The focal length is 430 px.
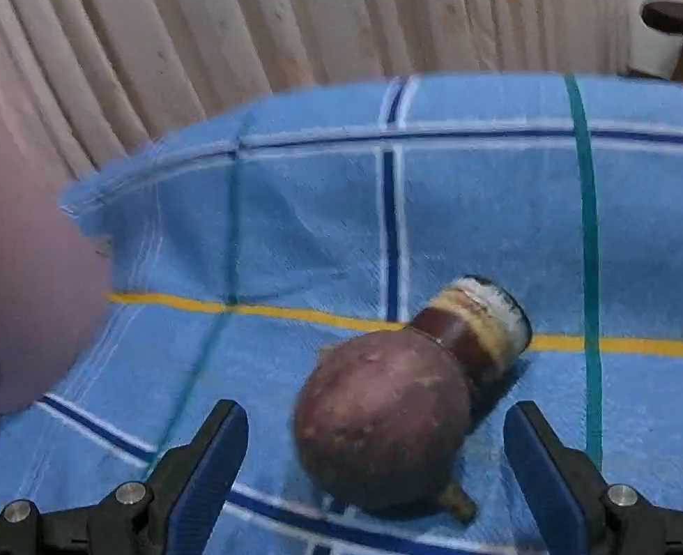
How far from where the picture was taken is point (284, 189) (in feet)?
0.613

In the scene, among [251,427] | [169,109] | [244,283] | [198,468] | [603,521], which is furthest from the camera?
[169,109]

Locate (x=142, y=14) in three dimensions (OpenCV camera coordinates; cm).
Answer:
(-37.3, -48.3, 61.6)

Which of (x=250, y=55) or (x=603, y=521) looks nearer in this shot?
(x=603, y=521)

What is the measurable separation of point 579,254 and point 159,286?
8.13 inches

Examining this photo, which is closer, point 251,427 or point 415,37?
point 251,427

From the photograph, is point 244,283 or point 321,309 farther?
point 244,283

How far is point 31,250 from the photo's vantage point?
0.621 feet

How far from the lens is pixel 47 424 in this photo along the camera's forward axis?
180 millimetres

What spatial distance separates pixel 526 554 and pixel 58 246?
0.265 m

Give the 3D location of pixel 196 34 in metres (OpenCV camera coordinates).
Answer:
(-0.296, -0.485, 0.723)

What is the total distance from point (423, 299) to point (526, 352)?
44 millimetres

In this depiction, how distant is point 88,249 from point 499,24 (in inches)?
52.77

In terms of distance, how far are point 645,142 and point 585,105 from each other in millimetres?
28

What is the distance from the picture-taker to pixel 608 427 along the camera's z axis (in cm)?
11.0

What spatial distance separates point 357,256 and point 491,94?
0.291 ft

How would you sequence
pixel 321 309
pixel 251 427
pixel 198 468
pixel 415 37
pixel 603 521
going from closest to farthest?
1. pixel 603 521
2. pixel 198 468
3. pixel 251 427
4. pixel 321 309
5. pixel 415 37

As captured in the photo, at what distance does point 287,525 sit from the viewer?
12.0 centimetres

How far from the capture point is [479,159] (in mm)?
150

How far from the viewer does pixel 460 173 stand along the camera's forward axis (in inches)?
6.05

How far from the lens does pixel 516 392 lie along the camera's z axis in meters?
0.129

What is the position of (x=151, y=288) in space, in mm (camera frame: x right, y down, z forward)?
(-108, 5, 227)

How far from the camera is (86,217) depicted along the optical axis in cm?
29.3
